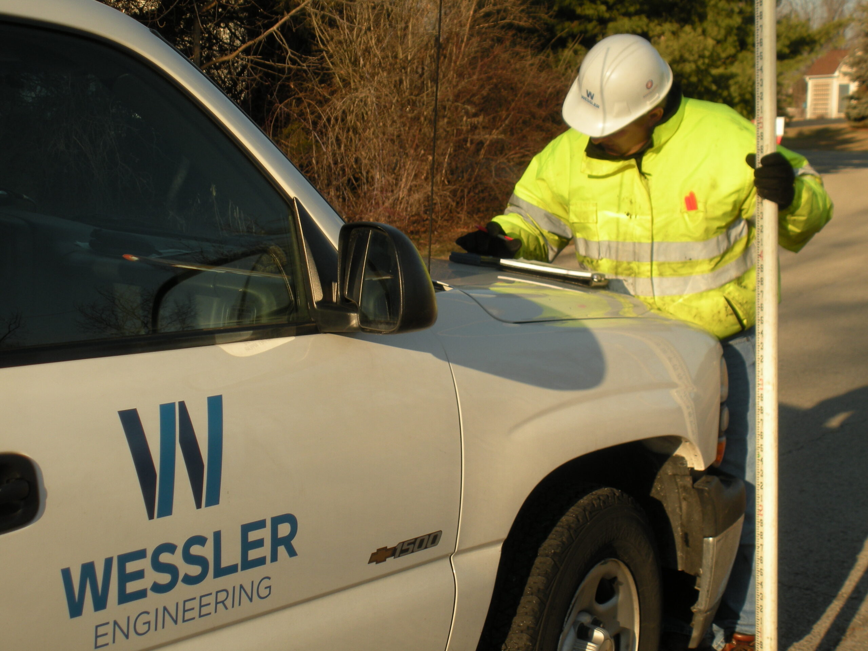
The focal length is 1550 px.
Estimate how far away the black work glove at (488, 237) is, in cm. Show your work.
Opposite edges: (458, 237), (520, 247)
Actual size ≈ 16.3 cm
Size in pixels = √((520 − 458)² + (247 − 237)²) = 63 px
Distance from the camera = focal length × actual size / size in pixels = 1550 × 16.3 / 63 = 401.0 cm
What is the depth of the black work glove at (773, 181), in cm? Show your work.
Opposite edges: (766, 154), (785, 209)
Actual size ≈ 13.4 cm
Size in pixels = √((785 − 766)² + (209 − 154)²) = 58 px
Distance from the camera = focal length × actual size / size in pixels = 1550 × 13.4 / 58 = 358.1 cm
